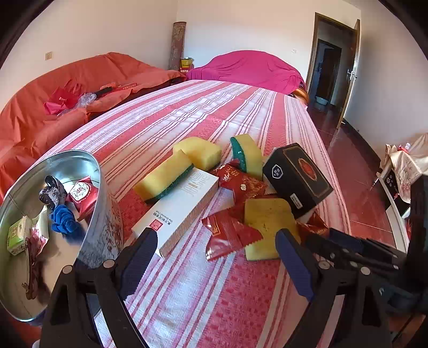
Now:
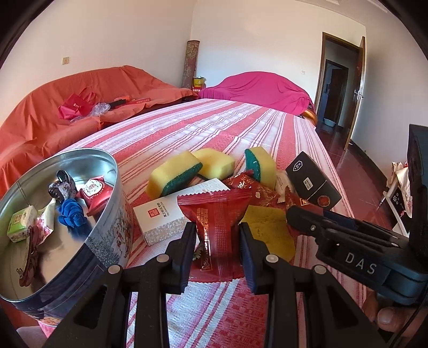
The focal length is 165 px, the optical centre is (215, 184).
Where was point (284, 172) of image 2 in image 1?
hidden
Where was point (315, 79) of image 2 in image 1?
[307, 58]
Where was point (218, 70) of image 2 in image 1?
[206, 49]
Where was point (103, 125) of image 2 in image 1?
[90, 116]
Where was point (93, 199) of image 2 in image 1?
[82, 203]
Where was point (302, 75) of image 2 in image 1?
[294, 53]
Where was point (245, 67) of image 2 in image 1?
[234, 46]
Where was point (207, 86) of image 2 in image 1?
[195, 66]
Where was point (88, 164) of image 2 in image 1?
[74, 165]
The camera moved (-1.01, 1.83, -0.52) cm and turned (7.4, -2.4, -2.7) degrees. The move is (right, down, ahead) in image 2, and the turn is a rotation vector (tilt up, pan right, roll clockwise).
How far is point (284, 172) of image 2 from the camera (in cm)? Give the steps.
Same point in image 1: hidden, so can't triangulate
Depth by eye ~ 26.9 cm
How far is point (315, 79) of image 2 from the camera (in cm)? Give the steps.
Same point in image 1: (307, 58)
Lens distortion: too large to triangulate
Depth by eye ~ 209.6 cm
